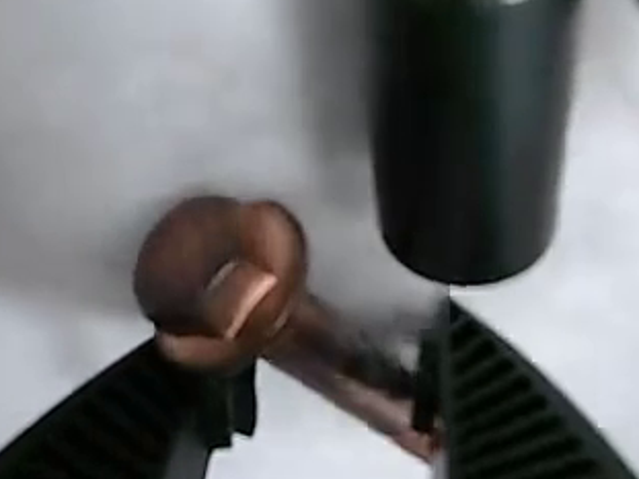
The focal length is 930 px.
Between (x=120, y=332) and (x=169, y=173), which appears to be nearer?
(x=169, y=173)

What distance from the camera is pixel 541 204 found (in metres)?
0.084

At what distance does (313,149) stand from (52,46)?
2.8 centimetres

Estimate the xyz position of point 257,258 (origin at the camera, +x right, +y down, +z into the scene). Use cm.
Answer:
(-0.7, 0.2, 10.4)

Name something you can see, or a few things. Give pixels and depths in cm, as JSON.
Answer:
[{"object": "black sleeve", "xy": [473, 75], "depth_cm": 7.1}]

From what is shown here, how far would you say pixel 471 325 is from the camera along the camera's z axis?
11.9 cm

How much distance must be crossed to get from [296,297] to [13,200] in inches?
1.34

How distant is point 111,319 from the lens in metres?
0.120

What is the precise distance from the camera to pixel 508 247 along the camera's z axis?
8.6 cm

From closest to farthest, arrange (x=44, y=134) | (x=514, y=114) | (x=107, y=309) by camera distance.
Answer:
(x=514, y=114) → (x=44, y=134) → (x=107, y=309)

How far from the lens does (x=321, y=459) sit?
0.149 m

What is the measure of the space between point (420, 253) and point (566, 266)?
0.102 feet

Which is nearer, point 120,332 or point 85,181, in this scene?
point 85,181

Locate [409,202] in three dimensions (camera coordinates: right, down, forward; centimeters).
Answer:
(0.8, -0.3, 8.4)

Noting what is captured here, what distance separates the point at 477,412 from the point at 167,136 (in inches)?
1.84

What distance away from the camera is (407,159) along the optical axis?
0.080 metres

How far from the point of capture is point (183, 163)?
0.322 feet

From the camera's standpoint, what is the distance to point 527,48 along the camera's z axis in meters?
0.070
